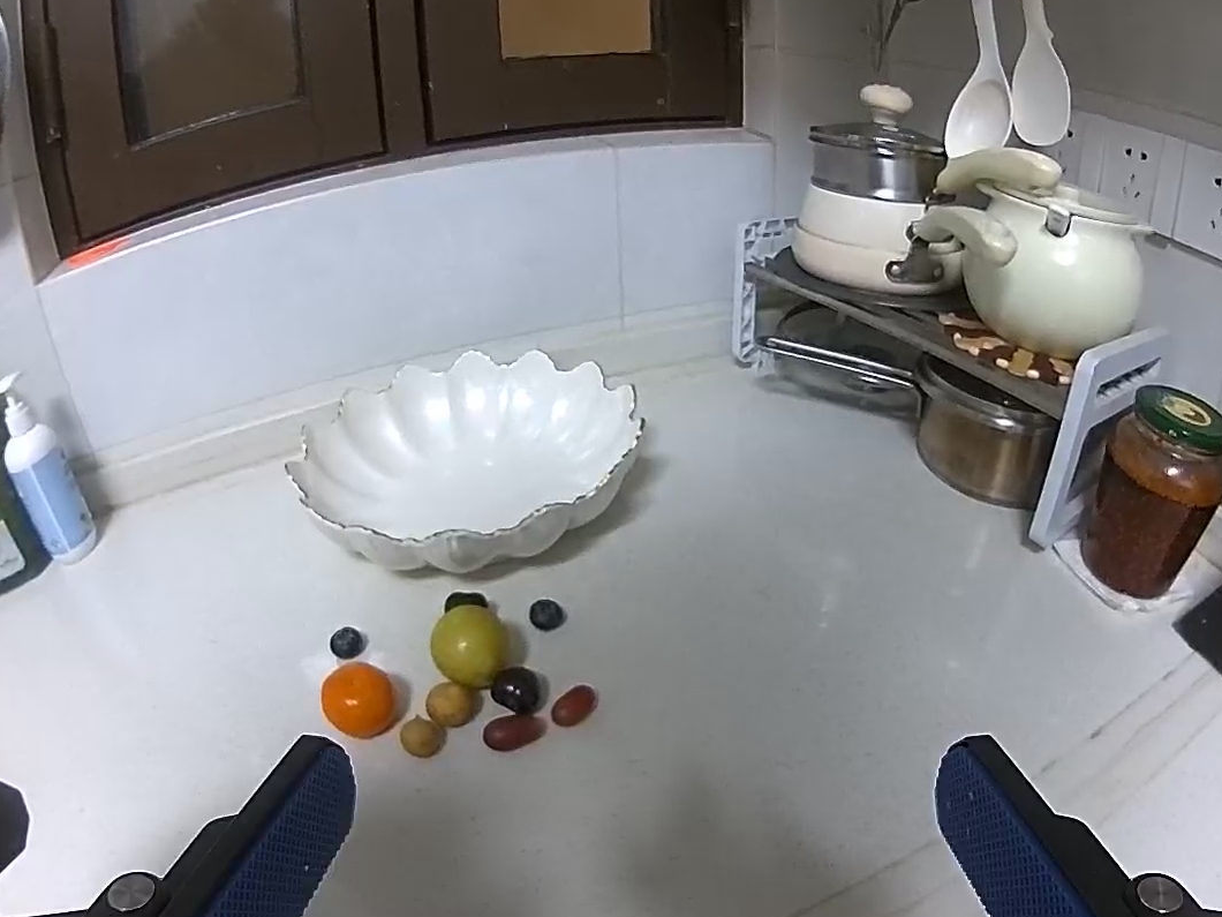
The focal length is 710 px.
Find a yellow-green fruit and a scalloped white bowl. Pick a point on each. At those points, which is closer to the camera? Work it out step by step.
Yellow-green fruit: pixel (465, 643), depth: about 39.5 cm
Scalloped white bowl: pixel (465, 466), depth: about 60.8 cm
Comparison: 39.5 < 60.8
Closer to the camera: yellow-green fruit
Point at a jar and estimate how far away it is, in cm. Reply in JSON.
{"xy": [1163, 476], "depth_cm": 39.6}
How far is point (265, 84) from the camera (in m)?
0.518
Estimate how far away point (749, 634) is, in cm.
45.1
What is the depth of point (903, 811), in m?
0.338
